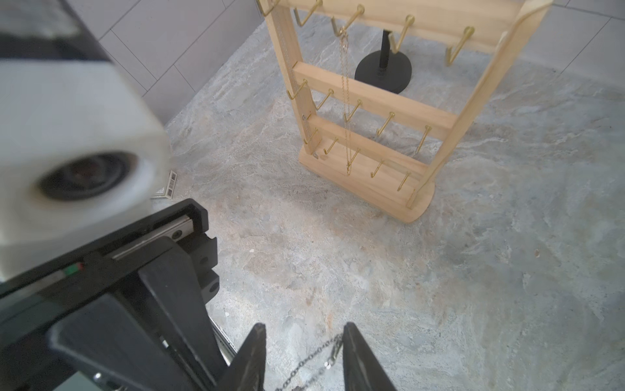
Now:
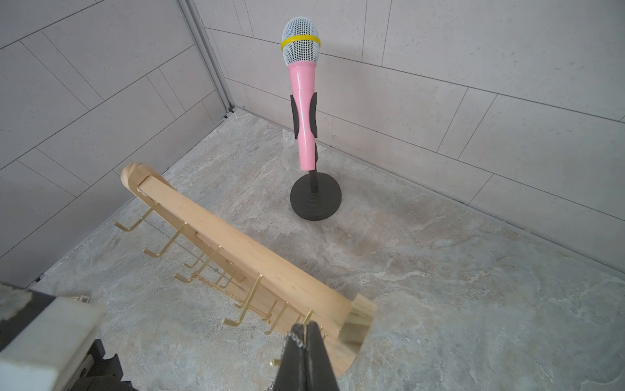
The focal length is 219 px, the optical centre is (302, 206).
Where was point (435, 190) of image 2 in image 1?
[524, 57]
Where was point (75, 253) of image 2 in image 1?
hidden
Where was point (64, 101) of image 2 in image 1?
out of view
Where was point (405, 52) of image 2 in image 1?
out of view
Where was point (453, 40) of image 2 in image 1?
out of view
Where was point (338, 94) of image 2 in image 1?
out of view
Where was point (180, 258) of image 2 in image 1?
[250, 140]
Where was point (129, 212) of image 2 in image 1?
[194, 105]
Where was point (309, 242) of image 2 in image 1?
[376, 119]
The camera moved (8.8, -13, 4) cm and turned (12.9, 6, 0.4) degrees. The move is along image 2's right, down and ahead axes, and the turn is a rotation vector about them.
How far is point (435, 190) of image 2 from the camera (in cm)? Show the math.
Match in image 1: (524, 57)
Lens distortion: small, but non-square pixels can throw off triangulation
Depth ≈ 46.3 cm
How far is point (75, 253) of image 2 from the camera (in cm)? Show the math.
Match in image 1: hidden, so can't triangulate
Depth ≈ 52.0 cm
